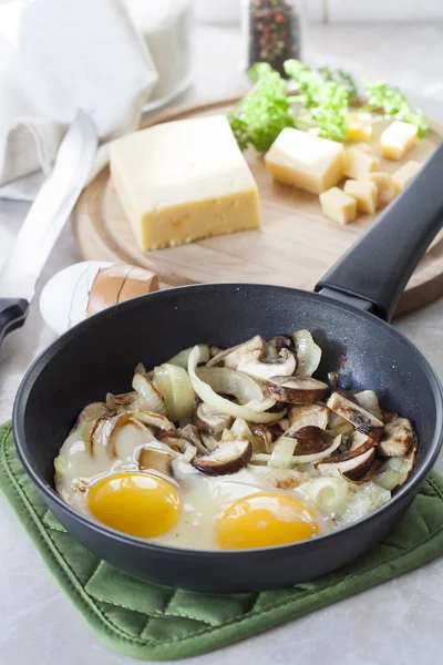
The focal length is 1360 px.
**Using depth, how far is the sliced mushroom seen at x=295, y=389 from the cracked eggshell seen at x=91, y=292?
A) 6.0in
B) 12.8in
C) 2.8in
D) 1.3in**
A

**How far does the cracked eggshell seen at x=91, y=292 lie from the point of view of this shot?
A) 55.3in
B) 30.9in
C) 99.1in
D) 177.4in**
B

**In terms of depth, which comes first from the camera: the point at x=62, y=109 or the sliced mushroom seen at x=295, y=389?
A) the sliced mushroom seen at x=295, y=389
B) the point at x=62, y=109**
A

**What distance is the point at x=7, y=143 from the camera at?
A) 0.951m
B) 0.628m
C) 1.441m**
A

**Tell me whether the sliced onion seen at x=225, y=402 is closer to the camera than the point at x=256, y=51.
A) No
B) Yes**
B

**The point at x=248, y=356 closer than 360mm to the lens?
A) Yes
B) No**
B

